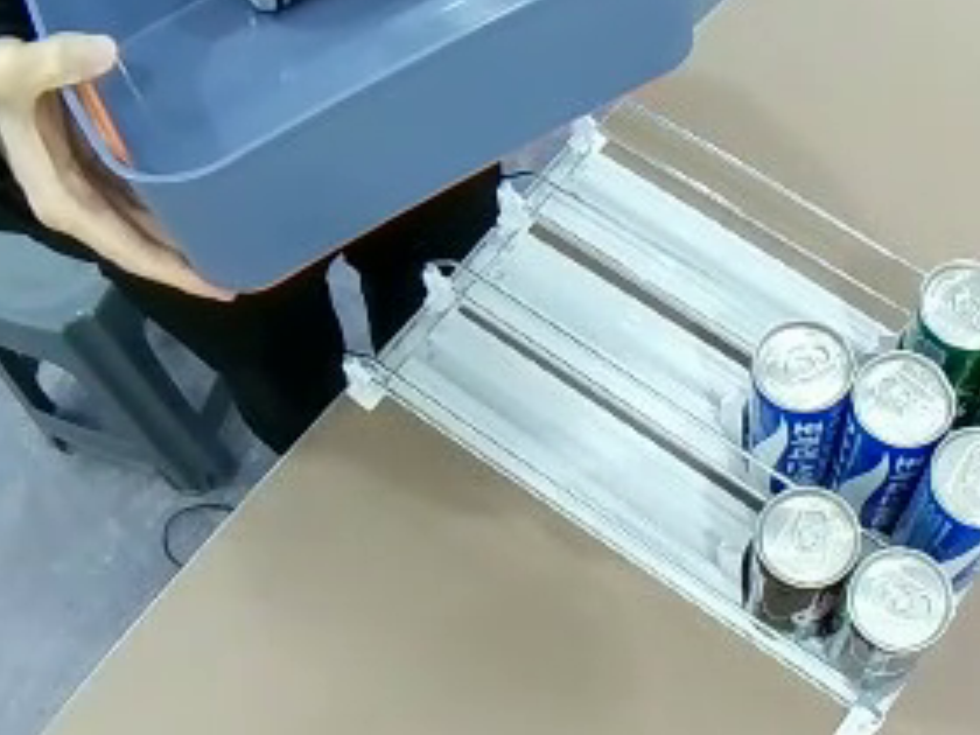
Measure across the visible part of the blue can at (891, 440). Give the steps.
Actual span ≈ 4.4 cm
Edge pixels: (850, 419), (928, 459)
Span in pixels = √((928 − 850)² + (459 − 419)²) = 88 px
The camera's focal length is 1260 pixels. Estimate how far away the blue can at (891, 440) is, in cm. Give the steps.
Depth = focal length × actual span / span in pixels = 1260 × 4.4 / 88 = 63.0 cm
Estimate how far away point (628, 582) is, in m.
0.727
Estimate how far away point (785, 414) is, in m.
0.615
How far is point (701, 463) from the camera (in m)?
0.745
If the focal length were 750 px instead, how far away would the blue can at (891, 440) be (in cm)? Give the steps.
Depth = focal length × actual span / span in pixels = 750 × 4.4 / 88 = 37.5 cm
